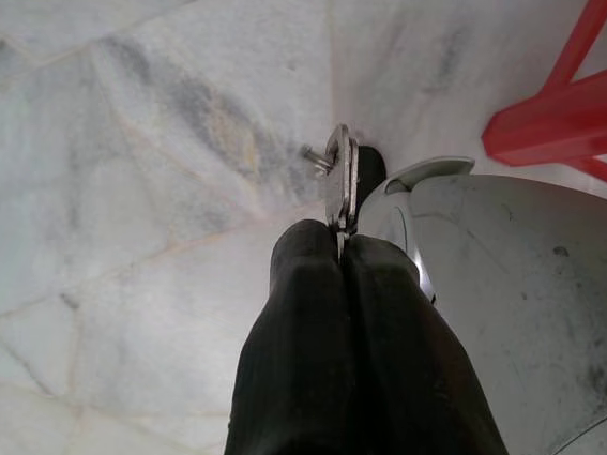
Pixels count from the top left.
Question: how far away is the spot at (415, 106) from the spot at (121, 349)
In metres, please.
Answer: around 0.565 metres

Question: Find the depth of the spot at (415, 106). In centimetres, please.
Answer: around 59.9 centimetres

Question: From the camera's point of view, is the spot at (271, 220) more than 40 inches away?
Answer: no

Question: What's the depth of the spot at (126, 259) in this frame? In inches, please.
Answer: around 25.5 inches

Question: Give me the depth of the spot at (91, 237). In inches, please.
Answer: around 25.4 inches

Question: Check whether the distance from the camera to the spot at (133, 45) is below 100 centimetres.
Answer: yes

